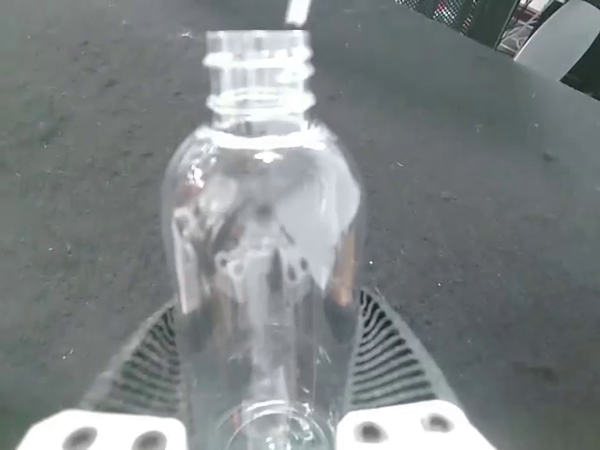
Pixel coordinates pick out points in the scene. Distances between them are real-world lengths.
**Question:** Tell me the distance between pixel 56,23 and pixel 518,235.
**Answer:** roughly 39.9 centimeters

**Question:** How far away from the viewer does pixel 523,349 sit?
**Answer:** That's 23.8 centimeters.

**Question:** quick q: pixel 518,235 under 50 centimeters from the cam? Yes or no?
**Answer:** Yes.

**Question:** camera to pixel 134,400 distance pls
**Answer:** The depth is 6.8 centimeters.

**Question:** How far is pixel 203,25 from pixel 134,400?
**Answer:** Estimated: 36.4 centimeters.

**Question:** Pixel 499,267 and pixel 56,23: which of them is farther from the lens?
**Answer:** Pixel 56,23 is further.

**Question:** What depth does the camera see pixel 503,91 at?
**Answer:** Depth: 35.0 centimeters.

**Question:** How far is it from pixel 523,349 over to pixel 503,91?
**Answer:** I'd say 21.5 centimeters.

